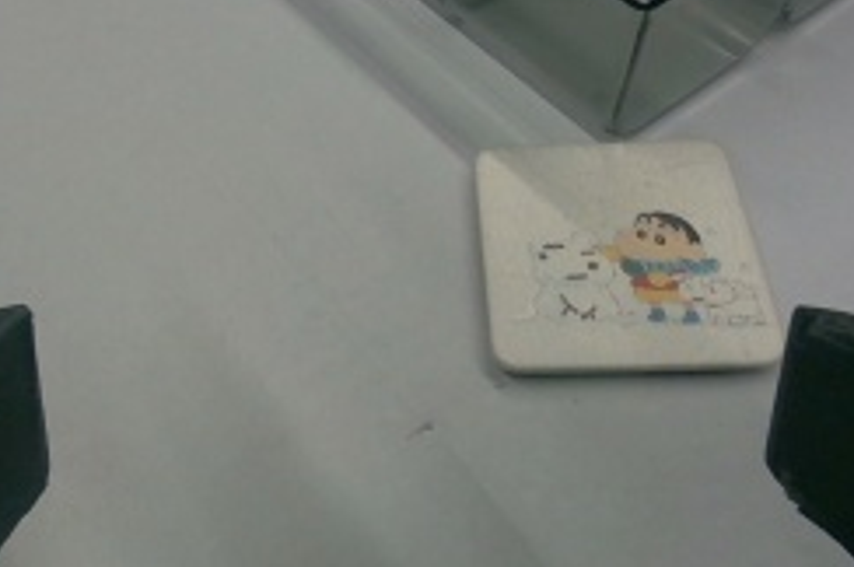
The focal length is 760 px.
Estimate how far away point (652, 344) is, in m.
0.15
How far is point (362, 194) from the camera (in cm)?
18.6
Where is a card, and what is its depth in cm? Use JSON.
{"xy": [624, 281], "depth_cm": 16.2}
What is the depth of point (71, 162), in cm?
20.0
